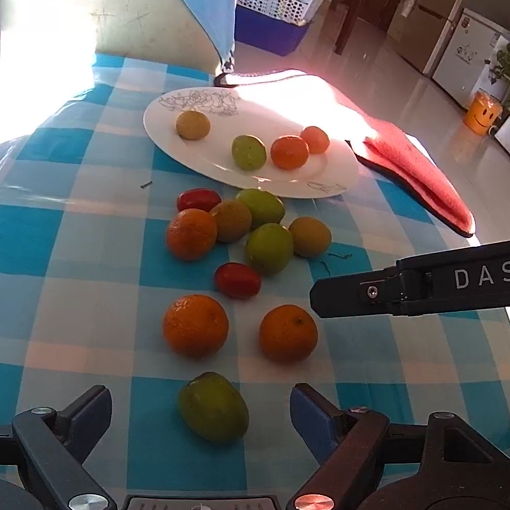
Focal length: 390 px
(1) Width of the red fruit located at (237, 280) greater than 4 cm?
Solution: no
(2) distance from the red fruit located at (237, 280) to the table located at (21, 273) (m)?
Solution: 0.130 m
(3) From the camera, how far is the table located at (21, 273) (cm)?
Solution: 21.5 cm
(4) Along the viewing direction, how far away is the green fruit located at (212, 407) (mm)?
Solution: 158 mm
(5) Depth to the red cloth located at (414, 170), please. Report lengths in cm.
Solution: 34.7 cm
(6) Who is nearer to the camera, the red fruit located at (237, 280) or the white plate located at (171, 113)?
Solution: the red fruit
